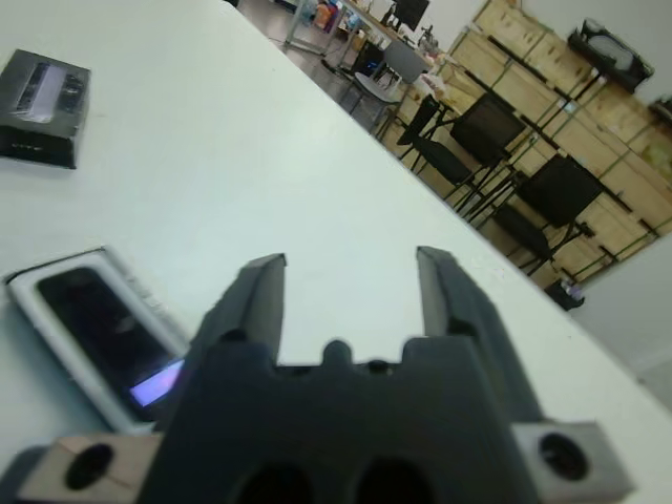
Query: Which is further into the scene, the spot at pixel (612, 200) or the lid at (42, 92)? Tell me briefly.
Result: The spot at pixel (612, 200).
Query: Could you estimate how far the spot at pixel (588, 147) is from the camera, in metres? Answer in a sentence.
Result: Its depth is about 2.24 m.
Query: Which is nearer in depth, the spot at pixel (311, 211) or the spot at pixel (599, 271)? Tell me briefly.
Result: The spot at pixel (311, 211), I think.
Query: Is the spot at pixel (552, 164) less than 1.1 m out from the lens?
Result: No.
Query: Say whether the spot at pixel (407, 48) is located less than 1.2 m from the camera that shot this.
Result: No.
